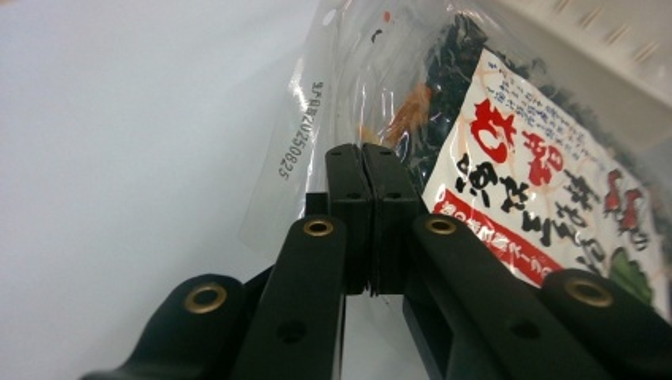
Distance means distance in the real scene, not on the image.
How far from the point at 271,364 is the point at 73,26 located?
247mm

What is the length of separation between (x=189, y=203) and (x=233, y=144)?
0.039m

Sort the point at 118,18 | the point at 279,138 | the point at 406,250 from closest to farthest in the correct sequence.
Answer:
the point at 406,250
the point at 279,138
the point at 118,18

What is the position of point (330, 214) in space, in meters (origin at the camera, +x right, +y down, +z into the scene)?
(-0.001, 0.006, 0.088)

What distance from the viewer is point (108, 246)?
0.151 meters

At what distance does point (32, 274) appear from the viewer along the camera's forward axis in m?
0.140

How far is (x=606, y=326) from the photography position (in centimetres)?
5.4

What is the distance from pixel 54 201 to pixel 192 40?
12.2 centimetres

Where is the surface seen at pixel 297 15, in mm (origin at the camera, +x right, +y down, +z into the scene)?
(-26, -123, 241)

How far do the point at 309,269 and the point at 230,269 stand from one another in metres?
0.101

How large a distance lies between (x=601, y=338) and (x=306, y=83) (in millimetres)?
192

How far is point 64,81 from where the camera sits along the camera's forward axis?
18.5 centimetres

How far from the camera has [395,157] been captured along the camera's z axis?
113 mm

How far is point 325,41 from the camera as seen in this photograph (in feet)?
0.763

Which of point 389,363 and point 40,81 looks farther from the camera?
point 40,81

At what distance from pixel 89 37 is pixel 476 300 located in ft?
0.813

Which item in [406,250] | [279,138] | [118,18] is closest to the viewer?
[406,250]

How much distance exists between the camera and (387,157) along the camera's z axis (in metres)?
0.114

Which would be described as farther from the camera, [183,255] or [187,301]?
[183,255]

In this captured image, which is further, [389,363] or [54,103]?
[54,103]

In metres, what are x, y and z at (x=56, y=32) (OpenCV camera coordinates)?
(-0.162, -0.092, 0.199)

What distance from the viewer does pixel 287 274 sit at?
6.4cm

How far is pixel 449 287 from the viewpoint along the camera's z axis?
6.1cm
